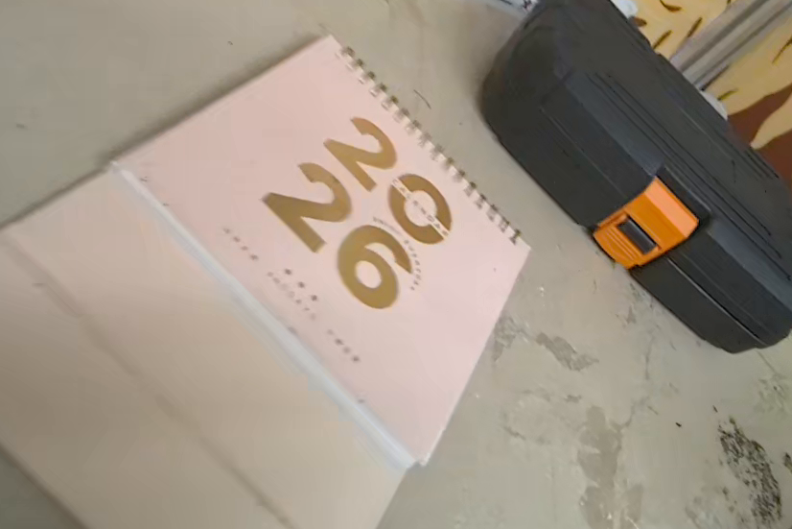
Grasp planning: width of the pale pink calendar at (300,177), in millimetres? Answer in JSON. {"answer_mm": 154}
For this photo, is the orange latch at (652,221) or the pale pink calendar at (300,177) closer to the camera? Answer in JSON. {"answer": "pale pink calendar"}
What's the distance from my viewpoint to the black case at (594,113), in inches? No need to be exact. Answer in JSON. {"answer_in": 14}
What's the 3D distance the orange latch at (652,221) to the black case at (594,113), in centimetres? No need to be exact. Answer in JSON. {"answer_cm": 7}
